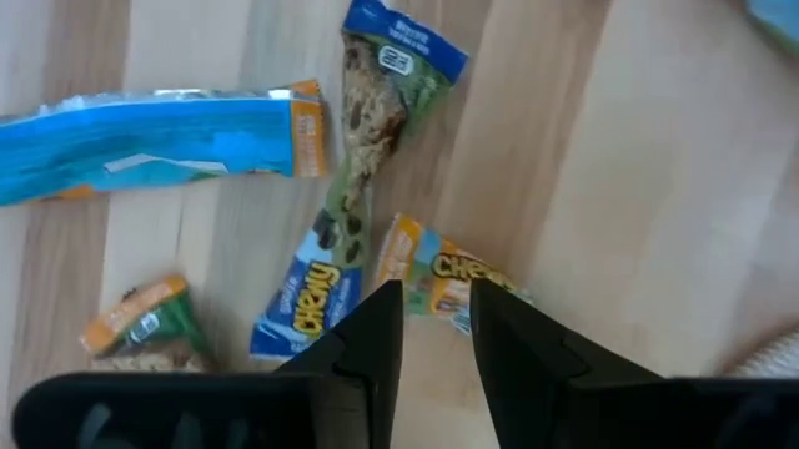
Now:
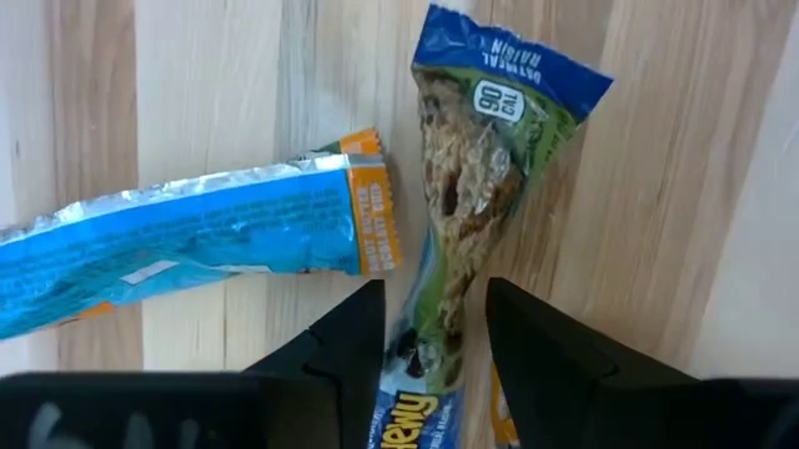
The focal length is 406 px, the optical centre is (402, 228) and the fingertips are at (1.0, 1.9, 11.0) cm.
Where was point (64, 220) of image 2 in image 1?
[67, 108]
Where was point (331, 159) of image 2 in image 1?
[280, 92]
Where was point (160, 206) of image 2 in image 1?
[146, 106]
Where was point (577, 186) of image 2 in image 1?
[457, 139]
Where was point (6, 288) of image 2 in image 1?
[8, 158]
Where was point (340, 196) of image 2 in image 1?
[283, 118]
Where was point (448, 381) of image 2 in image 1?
[348, 258]
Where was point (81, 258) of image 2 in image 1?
[78, 139]
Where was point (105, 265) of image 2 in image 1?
[96, 147]
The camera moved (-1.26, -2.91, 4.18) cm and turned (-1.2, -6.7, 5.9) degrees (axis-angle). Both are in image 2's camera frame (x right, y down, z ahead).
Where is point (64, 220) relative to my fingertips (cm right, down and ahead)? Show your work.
Match in image 1: (67, 108)
Lens distortion: small
Corrected for the turn = (67, 108) rotated by (1.2, 6.7, -5.9) degrees = (129, 139)
Disparity in y = 139 - 220 = -81 px
Pixels from centre = 139 - 228 = -89 px
Depth = (focal length × move down - pixels from centre × move ahead) / disparity = (406 × (-2.91) - (-89) × 4.18) / (-81) = (-1181.46 - (-372.02)) / (-81) = -809.44 / (-81) = 10.0 cm
Right of the camera = (x - centre x) × depth / focal length = (64 - 402) × 10.0 / 406 = -8.3 cm
Down from the camera = (y - centre y) × depth / focal length = (220 - 228) × 10.0 / 406 = -0.2 cm
From the fingertips = (right, down, depth) - fingertips = (-8.3, -0.2, 10.0) - (1.0, 1.9, 11.0) = (-9.3, -2.1, -1.0) cm
Between the fingers? no
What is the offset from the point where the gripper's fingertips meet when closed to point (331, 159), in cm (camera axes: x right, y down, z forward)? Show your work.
Match in image 1: (280, 92)
Lens distortion: small
Corrected for the turn = (280, 92) rotated by (1.2, 6.7, -5.9) degrees = (316, 97)
Disparity in y = 97 - 159 = -62 px
Pixels from centre = 97 - 228 = -131 px
Depth = (focal length × move down - pixels from centre × move ahead) / disparity = (406 × (-2.91) - (-131) × 4.18) / (-62) = (-1181.46 - (-547.58)) / (-62) = -633.88 / (-62) = 10.2 cm
Right of the camera = (x - centre x) × depth / focal length = (331 - 402) × 10.2 / 406 = -1.8 cm
Down from the camera = (y - centre y) × depth / focal length = (159 - 228) × 10.2 / 406 = -1.7 cm
From the fingertips = (right, down, depth) - fingertips = (-1.8, -1.7, 10.2) - (1.0, 1.9, 11.0) = (-2.8, -3.6, -0.8) cm
Between the fingers? no
